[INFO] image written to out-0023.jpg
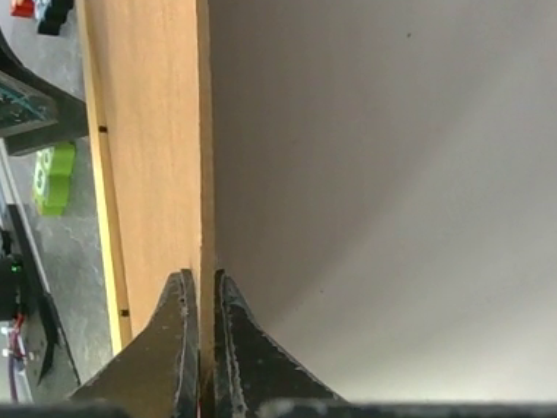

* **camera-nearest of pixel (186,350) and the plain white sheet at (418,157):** pixel (186,350)
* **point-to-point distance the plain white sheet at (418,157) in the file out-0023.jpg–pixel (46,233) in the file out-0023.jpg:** 43.2 cm
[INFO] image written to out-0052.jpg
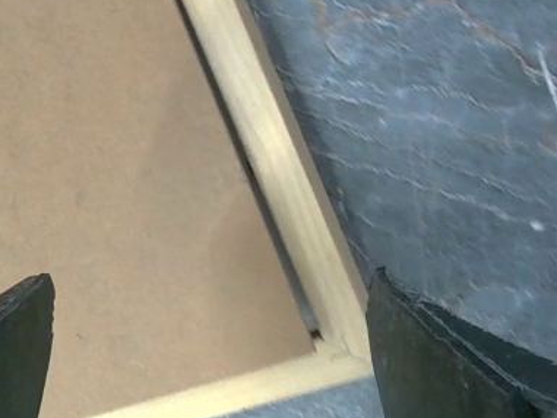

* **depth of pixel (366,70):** 19.5 cm
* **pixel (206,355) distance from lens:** 21.7 cm
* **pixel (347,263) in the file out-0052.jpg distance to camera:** 20.2 cm
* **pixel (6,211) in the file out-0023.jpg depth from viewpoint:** 65.4 cm
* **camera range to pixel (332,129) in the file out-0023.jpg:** 24.4 cm
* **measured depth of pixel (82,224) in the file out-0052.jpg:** 22.6 cm
